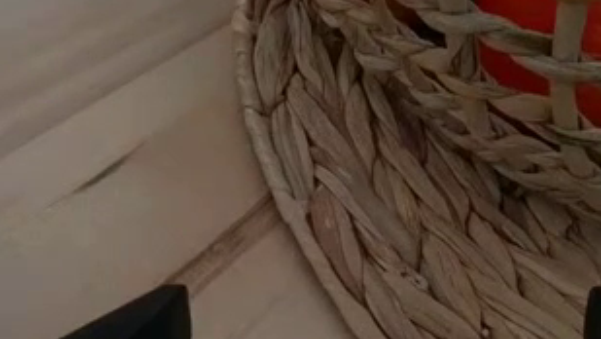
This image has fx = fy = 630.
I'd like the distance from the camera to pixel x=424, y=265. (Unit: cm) about 18.9 cm
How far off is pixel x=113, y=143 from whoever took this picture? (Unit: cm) about 19.6 cm
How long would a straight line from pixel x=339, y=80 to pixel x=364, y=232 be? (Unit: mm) about 60 mm
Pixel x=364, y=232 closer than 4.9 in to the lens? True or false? false
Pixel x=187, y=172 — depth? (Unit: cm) about 19.6 cm
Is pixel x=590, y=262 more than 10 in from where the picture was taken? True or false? false
